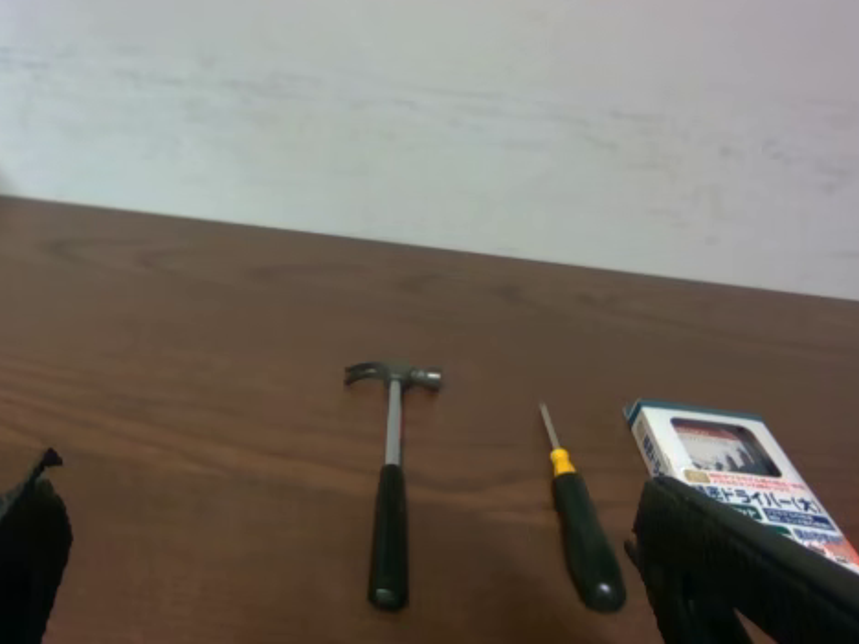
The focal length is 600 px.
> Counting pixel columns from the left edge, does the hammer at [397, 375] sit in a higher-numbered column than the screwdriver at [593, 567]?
No.
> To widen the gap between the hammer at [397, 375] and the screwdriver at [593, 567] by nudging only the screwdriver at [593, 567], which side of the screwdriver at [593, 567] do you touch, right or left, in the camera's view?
Left.
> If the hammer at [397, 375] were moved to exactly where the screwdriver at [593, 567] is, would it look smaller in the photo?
No.
